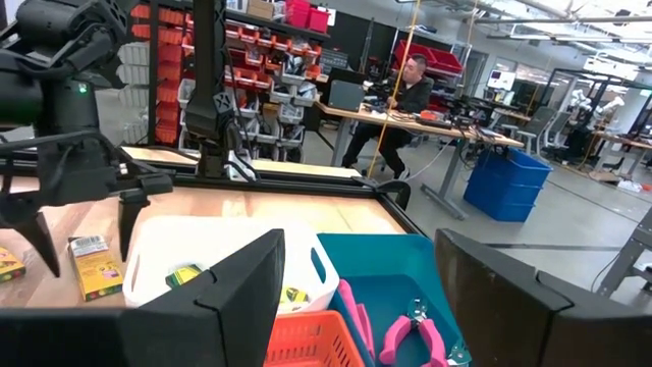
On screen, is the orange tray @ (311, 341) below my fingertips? Yes.
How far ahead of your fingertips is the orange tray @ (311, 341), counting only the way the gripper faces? ~6 in.
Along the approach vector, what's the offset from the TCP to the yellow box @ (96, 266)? ~9 in.
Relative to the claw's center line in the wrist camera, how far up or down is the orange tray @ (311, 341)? 8 in down.
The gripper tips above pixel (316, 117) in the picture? No.
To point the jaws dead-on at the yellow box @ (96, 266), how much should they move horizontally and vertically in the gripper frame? 11 in left and 7 in down.
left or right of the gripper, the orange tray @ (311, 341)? Left.
